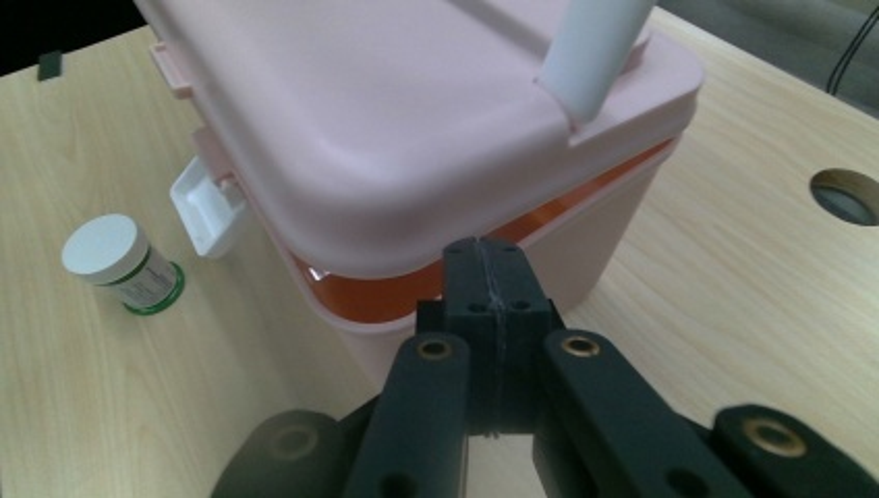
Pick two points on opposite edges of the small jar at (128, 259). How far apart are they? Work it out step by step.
True span ~ 3.4 cm
Opposite edges: (110, 288), (144, 235)
Span in pixels = sqrt((144 - 110)**2 + (288 - 235)**2) = 63 px
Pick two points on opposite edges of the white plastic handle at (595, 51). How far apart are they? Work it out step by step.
True span ~ 1.8 cm
Opposite edges: (557, 33), (622, 65)
Span in pixels = sqrt((622 - 557)**2 + (65 - 33)**2) = 72 px
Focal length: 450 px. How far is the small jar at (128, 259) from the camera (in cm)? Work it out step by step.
Depth = focal length * true span / span in pixels = 450 * 3.4 / 63 = 24.3 cm
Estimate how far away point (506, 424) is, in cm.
8.0
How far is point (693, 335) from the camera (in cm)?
25.4
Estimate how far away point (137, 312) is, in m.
0.281
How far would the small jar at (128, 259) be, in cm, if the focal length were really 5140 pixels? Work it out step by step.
Depth = focal length * true span / span in pixels = 5140 * 3.4 / 63 = 277.4 cm
